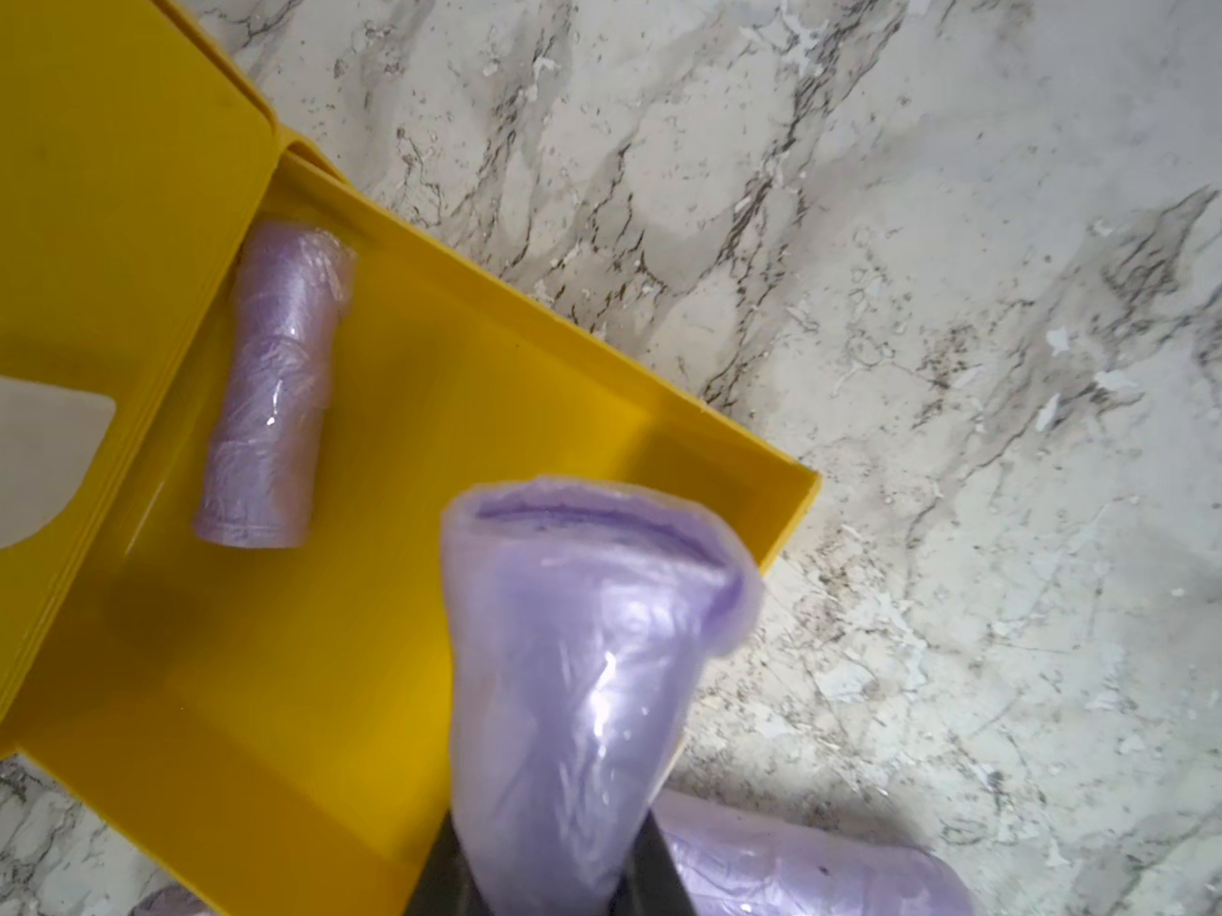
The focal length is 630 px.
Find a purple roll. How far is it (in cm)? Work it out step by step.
Location: (291, 292)
Opposite edges: (246, 547), (303, 225)
Size in the image = sqrt((303 - 246)**2 + (547 - 225)**2) = 327 px
Real size ~ 10.2 cm
Depth = focal length * real size / size in the image = 630 * 10.2 / 327 = 19.7 cm
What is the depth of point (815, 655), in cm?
21.5
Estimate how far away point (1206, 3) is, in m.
0.199
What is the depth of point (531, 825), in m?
0.070
